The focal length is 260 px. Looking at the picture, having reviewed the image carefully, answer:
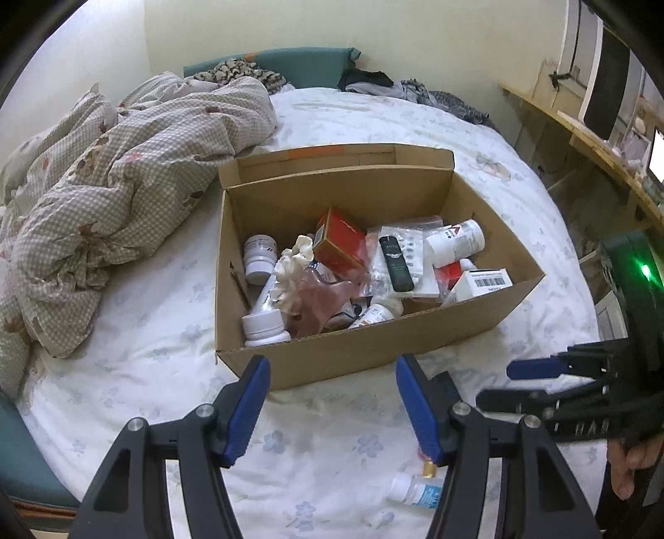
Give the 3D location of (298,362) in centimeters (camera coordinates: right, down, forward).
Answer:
(-2.4, 4.9, 16.8)

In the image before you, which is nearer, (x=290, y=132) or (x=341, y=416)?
(x=341, y=416)

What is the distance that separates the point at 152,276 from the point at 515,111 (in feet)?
4.487

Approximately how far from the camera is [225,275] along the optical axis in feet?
0.603

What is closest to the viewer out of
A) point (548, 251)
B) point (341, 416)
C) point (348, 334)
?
point (348, 334)

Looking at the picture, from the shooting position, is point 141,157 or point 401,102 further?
point 401,102

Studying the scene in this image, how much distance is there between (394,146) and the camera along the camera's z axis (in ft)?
1.354

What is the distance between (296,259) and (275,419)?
14.0 centimetres

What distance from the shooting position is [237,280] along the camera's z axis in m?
0.225

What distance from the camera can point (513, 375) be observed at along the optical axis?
18.0 cm

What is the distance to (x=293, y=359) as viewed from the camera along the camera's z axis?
16.2 centimetres

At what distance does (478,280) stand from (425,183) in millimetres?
154

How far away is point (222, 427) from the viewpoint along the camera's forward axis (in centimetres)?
6.9

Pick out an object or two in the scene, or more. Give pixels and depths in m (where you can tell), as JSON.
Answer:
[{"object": "cardboard box", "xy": [357, 353], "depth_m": 0.180}, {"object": "crumpled checked quilt", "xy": [124, 183]}, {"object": "blue label", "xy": [415, 491], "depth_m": 0.142}, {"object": "floral bedsheet", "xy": [166, 340], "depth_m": 0.236}]

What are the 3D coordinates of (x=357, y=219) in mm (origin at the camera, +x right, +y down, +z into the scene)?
(30, -90, 310)

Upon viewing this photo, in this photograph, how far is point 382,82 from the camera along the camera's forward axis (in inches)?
29.60

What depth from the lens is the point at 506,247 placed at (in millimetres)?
227

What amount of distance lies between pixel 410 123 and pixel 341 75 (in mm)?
507
